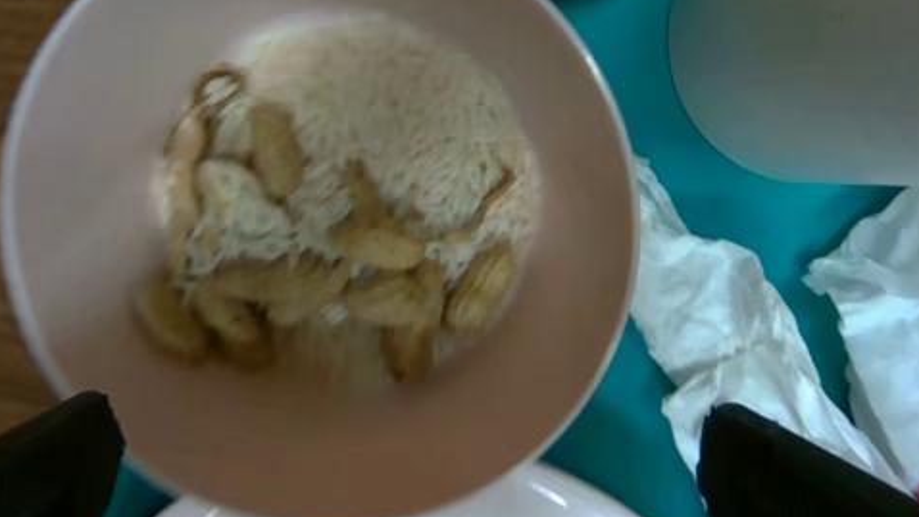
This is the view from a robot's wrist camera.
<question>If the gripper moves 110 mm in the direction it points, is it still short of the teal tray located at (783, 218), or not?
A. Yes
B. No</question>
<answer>B</answer>
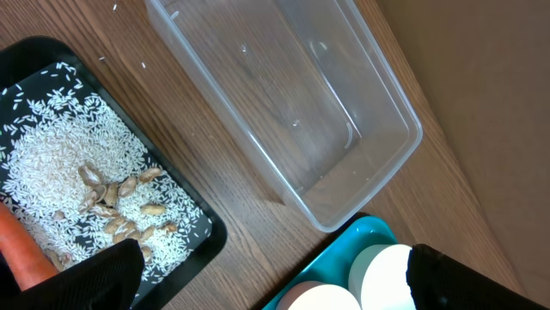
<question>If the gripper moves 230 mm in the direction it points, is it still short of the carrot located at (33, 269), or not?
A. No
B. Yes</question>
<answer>A</answer>
